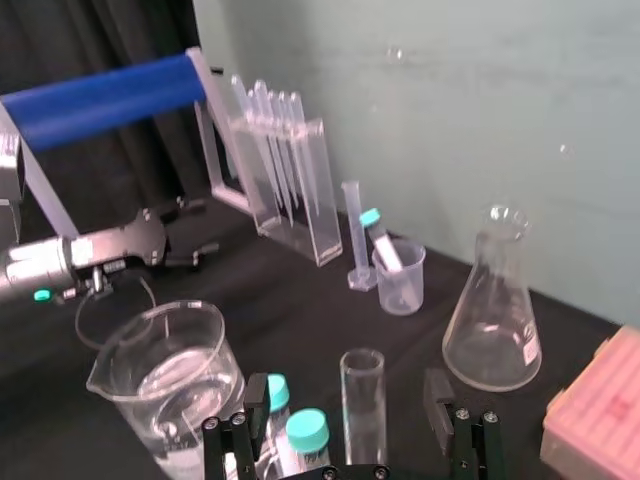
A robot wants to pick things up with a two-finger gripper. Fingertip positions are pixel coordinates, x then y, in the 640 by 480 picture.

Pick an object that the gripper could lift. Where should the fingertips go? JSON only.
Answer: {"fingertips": [[350, 237], [390, 218]]}

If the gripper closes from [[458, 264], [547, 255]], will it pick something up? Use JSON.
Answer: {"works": true}

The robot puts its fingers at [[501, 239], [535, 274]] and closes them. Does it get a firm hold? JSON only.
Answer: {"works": true}

